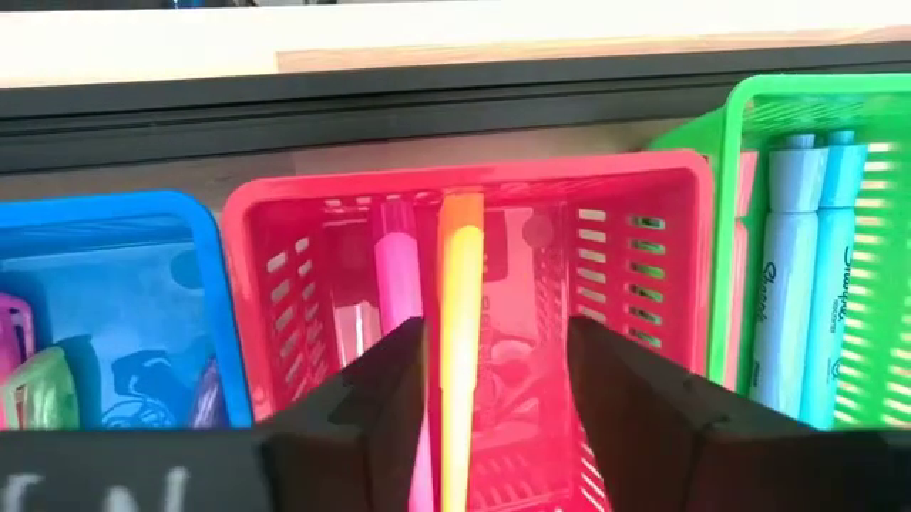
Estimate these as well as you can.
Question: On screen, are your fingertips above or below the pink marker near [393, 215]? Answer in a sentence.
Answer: The fingertips appear below the pink marker near [393, 215] in the 2D image.

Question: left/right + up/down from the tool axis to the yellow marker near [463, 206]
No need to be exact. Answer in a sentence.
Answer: The gripper is lined up with the yellow marker near [463, 206] once it moves 1 cm to the left and 3 cm up.

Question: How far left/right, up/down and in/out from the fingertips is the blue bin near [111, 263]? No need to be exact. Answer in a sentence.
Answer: The move that takes the tool tip to the blue bin, in its own frame, is 11 cm to the left, 1 cm up and 3 cm forward.

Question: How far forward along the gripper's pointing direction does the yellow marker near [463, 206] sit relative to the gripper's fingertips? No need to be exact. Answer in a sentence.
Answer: To be level with the yellow marker near [463, 206], the gripper must still advance 1 cm.

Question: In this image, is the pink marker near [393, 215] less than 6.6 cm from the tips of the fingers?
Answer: yes

